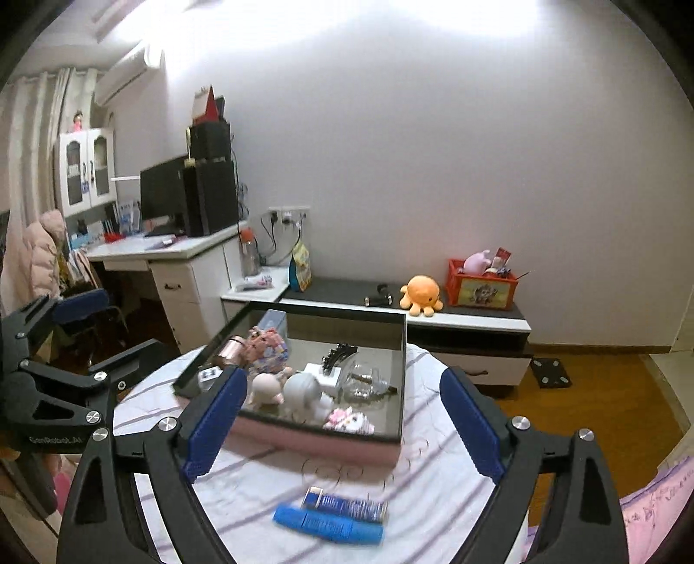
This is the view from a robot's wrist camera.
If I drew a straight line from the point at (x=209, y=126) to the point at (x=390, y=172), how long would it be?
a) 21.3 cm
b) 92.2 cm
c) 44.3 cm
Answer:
b)
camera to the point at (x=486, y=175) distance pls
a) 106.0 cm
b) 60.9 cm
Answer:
a)
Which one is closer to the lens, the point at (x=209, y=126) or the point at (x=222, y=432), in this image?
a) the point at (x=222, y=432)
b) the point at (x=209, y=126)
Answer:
a)
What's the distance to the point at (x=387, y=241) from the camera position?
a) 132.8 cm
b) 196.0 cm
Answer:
a)
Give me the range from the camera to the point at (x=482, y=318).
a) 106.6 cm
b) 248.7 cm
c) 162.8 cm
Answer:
a)
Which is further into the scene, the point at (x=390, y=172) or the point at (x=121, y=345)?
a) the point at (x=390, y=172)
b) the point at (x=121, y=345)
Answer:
b)
